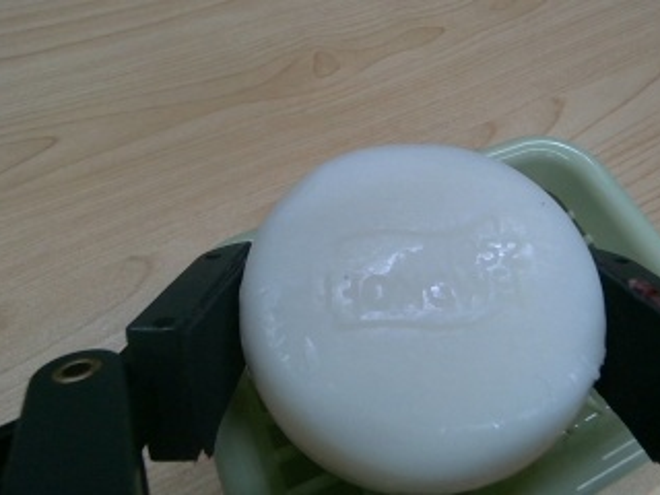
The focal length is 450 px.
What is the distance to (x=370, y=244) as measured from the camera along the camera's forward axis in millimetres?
76

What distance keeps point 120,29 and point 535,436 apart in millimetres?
215

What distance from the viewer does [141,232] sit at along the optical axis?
15.2cm

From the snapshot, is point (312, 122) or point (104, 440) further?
point (312, 122)

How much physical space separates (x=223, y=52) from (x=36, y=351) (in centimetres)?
13.1

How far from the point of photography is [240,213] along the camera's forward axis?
155 mm

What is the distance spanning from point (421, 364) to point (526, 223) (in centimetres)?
3.2

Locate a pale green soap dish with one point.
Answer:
(636, 215)

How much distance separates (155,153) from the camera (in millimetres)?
166

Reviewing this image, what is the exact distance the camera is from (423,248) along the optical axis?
0.07 m

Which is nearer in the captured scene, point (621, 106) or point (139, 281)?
point (139, 281)

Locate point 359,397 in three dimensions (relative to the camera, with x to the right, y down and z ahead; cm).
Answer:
(0.5, 2.2, 6.7)

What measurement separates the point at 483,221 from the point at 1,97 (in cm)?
18.9

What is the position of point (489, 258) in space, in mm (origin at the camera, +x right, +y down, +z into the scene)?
(27, 2, 74)

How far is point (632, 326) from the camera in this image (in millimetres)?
71

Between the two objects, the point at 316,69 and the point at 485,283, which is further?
the point at 316,69

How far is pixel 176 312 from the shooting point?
2.78 inches

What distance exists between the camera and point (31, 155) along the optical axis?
0.17m
